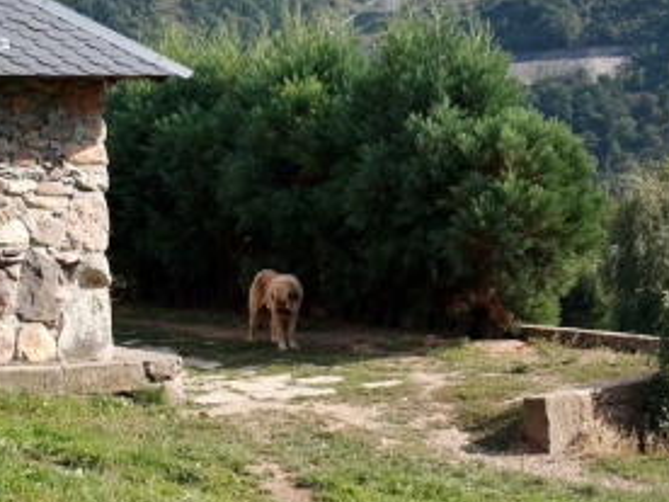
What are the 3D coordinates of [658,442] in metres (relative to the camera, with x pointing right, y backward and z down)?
(2.44, -10.73, 1.44)

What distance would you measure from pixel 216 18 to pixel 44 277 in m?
41.3

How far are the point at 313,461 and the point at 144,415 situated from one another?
1.55 m

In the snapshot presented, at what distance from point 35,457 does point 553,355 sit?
24.6ft

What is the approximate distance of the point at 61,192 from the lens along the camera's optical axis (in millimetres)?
10693

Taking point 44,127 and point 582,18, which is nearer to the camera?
point 44,127

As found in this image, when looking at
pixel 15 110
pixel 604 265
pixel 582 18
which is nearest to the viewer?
pixel 15 110

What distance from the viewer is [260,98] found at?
18.2 m

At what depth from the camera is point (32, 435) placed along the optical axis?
27.2ft

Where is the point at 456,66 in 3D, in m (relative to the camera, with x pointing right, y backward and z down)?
(1.43, -16.39, -2.15)

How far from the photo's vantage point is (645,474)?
9.55m

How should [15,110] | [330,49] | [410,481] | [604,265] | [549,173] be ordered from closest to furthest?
[410,481] < [15,110] < [549,173] < [330,49] < [604,265]

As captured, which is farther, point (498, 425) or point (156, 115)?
point (156, 115)

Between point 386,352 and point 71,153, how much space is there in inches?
203

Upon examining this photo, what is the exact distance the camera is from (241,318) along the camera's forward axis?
18.1m

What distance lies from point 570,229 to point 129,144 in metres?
7.84

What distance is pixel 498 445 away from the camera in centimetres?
1031

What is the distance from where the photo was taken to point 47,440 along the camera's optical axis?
819cm

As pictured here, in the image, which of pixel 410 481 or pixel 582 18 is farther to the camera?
pixel 582 18

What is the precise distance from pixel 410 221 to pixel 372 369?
293 centimetres

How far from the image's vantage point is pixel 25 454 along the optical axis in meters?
7.87

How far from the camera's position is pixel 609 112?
45385mm

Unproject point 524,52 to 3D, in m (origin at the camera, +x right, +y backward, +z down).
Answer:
(7.18, -53.08, -7.50)
